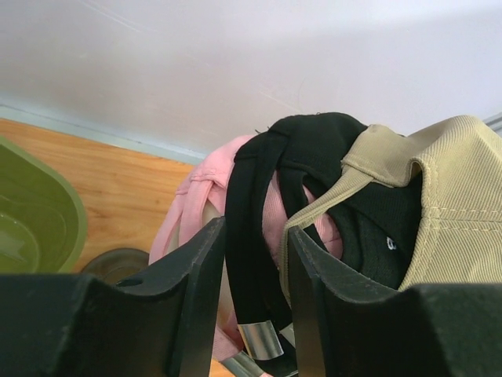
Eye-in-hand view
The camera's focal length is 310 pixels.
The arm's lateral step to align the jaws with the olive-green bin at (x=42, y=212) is 264 millimeters left.
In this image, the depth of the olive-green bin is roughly 372 millimeters.
